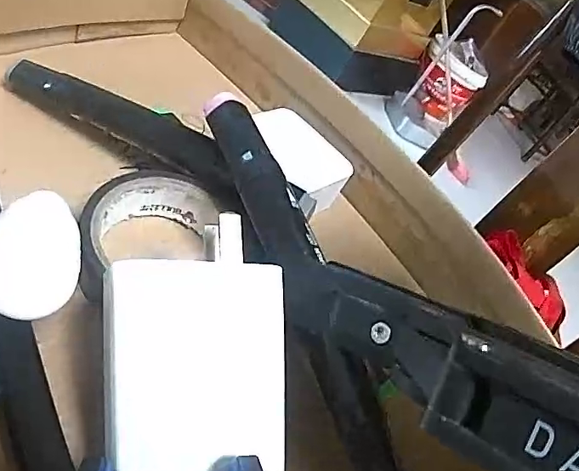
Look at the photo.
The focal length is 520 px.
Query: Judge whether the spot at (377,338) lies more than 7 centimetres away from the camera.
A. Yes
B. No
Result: A
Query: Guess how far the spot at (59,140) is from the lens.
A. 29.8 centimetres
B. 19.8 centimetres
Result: B
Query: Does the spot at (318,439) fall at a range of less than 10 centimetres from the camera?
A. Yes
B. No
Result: B
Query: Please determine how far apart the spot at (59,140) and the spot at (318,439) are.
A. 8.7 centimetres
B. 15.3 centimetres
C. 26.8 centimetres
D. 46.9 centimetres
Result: B
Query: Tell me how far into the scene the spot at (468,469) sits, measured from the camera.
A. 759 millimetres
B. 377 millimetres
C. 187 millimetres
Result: C
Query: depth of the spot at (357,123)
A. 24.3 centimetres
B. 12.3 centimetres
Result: A
